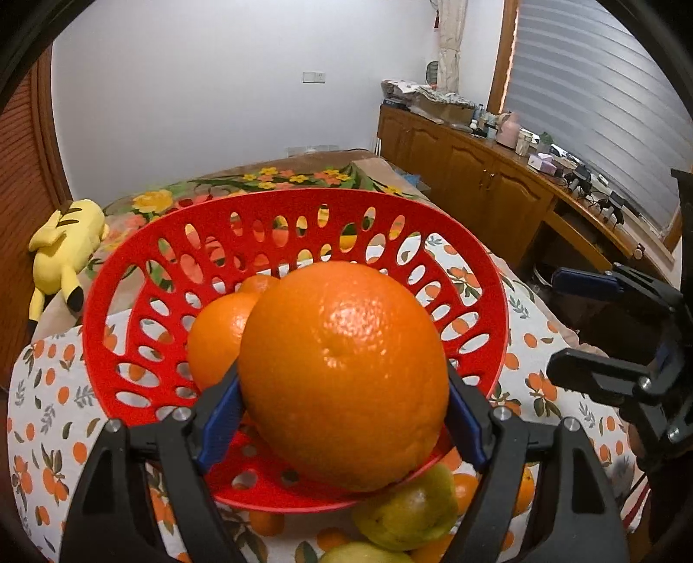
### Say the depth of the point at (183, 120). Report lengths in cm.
About 129.2 cm.

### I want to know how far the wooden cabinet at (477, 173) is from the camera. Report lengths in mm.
About 1287 mm.

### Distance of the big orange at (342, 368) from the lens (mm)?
About 71 mm.

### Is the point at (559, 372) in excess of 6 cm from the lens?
Yes.

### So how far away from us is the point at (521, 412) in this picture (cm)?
About 18.4 cm.

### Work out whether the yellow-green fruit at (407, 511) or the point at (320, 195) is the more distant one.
The point at (320, 195).

